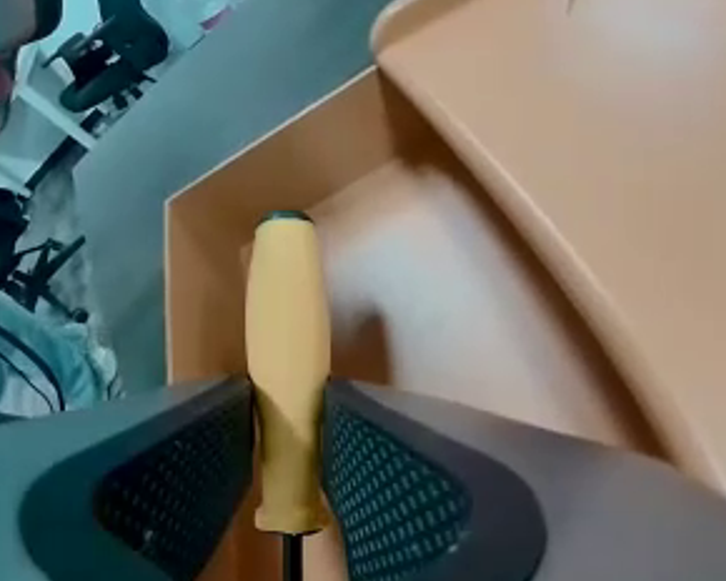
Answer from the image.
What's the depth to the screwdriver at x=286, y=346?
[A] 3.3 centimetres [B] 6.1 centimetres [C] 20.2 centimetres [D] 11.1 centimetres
D
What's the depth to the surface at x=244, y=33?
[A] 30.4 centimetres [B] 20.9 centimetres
A
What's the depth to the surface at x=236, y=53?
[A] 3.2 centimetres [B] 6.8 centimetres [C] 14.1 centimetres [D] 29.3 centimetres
D
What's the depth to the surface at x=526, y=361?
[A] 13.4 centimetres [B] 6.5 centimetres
A
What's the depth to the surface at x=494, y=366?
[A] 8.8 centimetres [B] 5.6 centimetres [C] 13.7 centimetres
C
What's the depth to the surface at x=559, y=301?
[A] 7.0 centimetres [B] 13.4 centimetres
B
